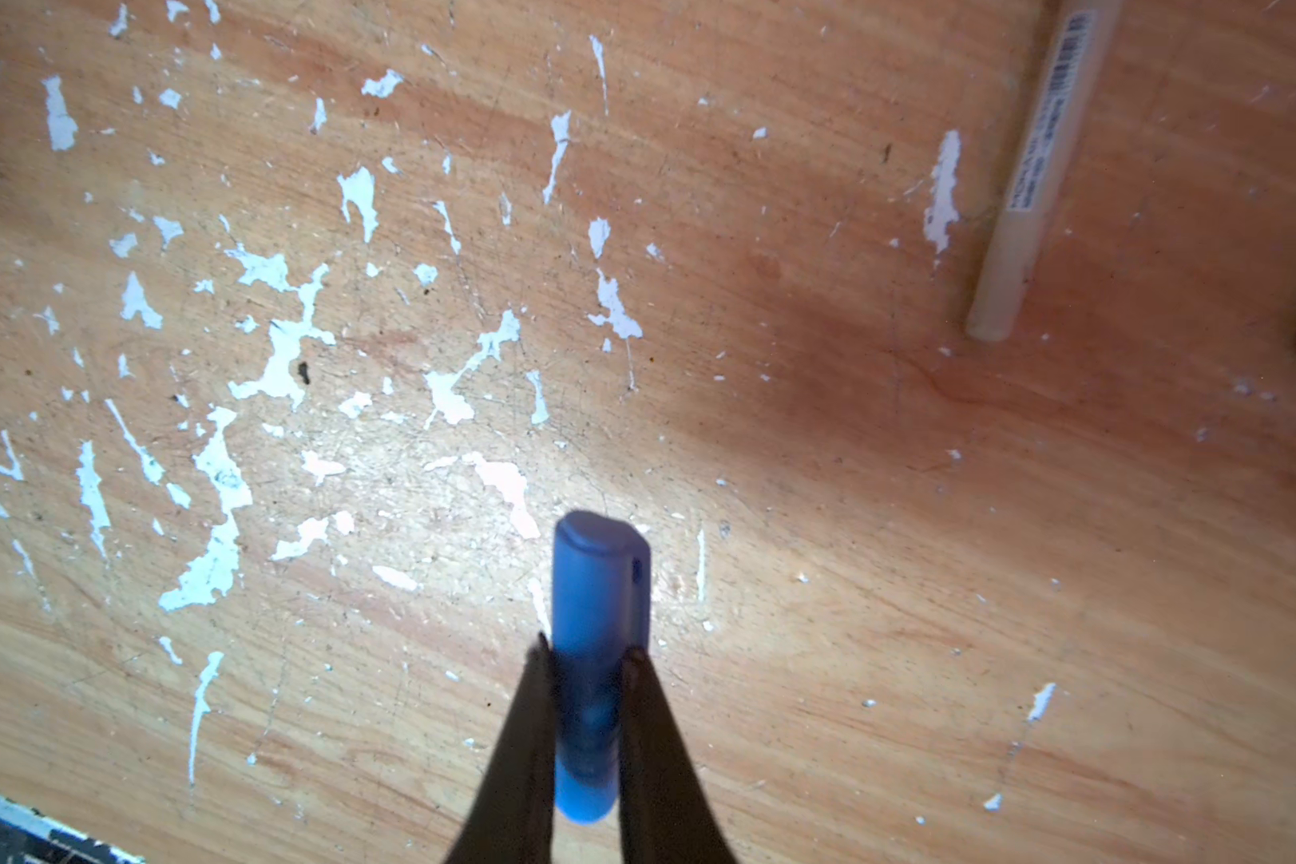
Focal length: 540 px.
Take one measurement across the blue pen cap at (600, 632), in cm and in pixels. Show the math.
True span ≈ 5.1 cm
Edges: (598, 819), (602, 516)
Apparent span = √((602 - 598)² + (819 - 516)²) = 303 px
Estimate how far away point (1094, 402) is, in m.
0.14
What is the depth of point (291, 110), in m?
0.15
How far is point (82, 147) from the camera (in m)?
0.16
